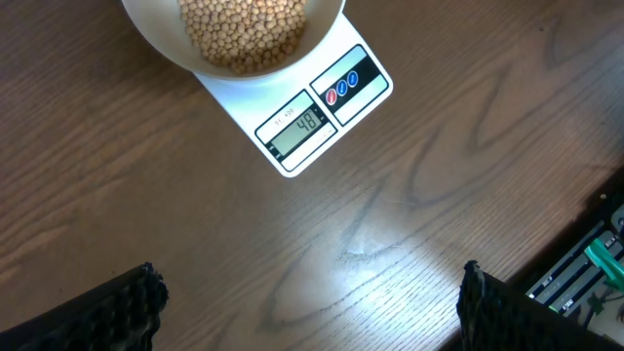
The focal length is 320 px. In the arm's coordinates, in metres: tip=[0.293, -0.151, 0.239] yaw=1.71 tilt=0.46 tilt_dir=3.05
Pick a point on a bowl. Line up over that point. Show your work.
Bowl: at (152, 25)
Spot straight below the gripper: (286, 205)
Offset right in the picture ≈ -0.106 m
Offset up in the picture ≈ 0.145 m
Picture right, in the arm's axes = (cos(yaw), sin(yaw)) = (cos(1.71), sin(1.71)) = (-0.139, 0.990)
Picture up, in the arm's axes = (-sin(yaw), cos(yaw)) = (-0.990, -0.139)
Move = offset right × picture right + offset up × picture up = -0.106 × (-0.139, 0.990) + 0.145 × (-0.990, -0.139) = (-0.129, -0.125) m
New position = tip + move = (0.293, -0.151) + (-0.129, -0.125) = (0.164, -0.276) m
Length of the move = √((-0.129)² + (-0.125)²) = 0.180 m
Lined up to begin with (within 0.02 m)? 0.180 ≥ 0.02, so no
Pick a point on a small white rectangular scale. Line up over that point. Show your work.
Small white rectangular scale: at (295, 111)
Spot straight below the gripper: (286, 205)
Offset right in the picture ≈ 0.007 m
Offset up in the picture ≈ 0.096 m
Picture right, in the arm's axes = (cos(yaw), sin(yaw)) = (cos(1.71), sin(1.71)) = (-0.139, 0.990)
Picture up, in the arm's axes = (-sin(yaw), cos(yaw)) = (-0.990, -0.139)
Move = offset right × picture right + offset up × picture up = 0.007 × (-0.139, 0.990) + 0.096 × (-0.990, -0.139) = (-0.096, -0.006) m
New position = tip + move = (0.293, -0.151) + (-0.096, -0.006) = (0.197, -0.157) m
Length of the move = √((-0.096)² + (-0.006)²) = 0.096 m
Lined up to begin with (within 0.02 m)? 0.096 ≥ 0.02, so no
